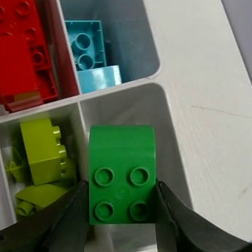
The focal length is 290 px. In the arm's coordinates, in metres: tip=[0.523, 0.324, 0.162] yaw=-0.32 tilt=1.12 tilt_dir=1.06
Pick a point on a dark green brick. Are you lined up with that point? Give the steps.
Dark green brick: at (123, 175)
Where the gripper would land if lowered straight down: (121, 187)
Error right in the picture: about -0.004 m
Error up in the picture: about 0.005 m
Picture right, in the arm's axes = (cos(yaw), sin(yaw)) = (cos(-0.32), sin(-0.32)) = (0.949, -0.315)
Picture up, in the arm's axes = (-sin(yaw), cos(yaw)) = (0.315, 0.949)
Move = error right * picture right + error up * picture up = -0.004 * (0.949, -0.315) + 0.005 * (0.315, 0.949) = (-0.002, 0.006) m
Target = tip + move = (0.523, 0.324) + (-0.002, 0.006) = (0.521, 0.330) m
Length of the move = sqrt((-0.002)^2 + 0.006^2) = 0.006 m
Lined up (within 0.02 m)? 0.006 < 0.02, so yes
